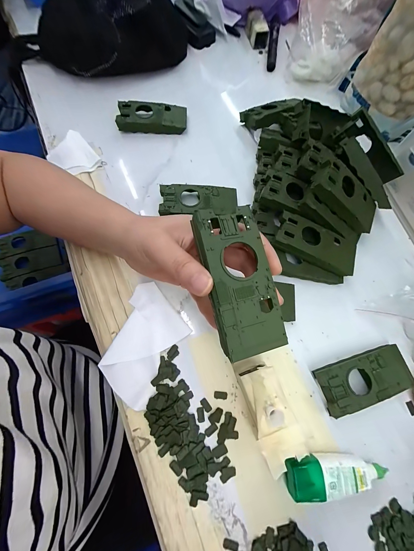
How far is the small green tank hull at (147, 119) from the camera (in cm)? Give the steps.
Edge pixels: (116, 116), (186, 120)
True span ≈ 11.1 cm
Span in the image = √((186 - 116)² + (120 - 116)²) = 70 px
Focal length ≈ 220 px
Depth = focal length × true span / span in the image = 220 × 11.1 / 70 = 34.9 cm
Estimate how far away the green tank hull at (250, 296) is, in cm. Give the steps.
Edge pixels: (206, 209), (244, 359)
True span ≈ 10.8 cm
Span in the image = √((244 - 206)² + (359 - 209)²) = 155 px
Depth = focal length × true span / span in the image = 220 × 10.8 / 155 = 15.3 cm
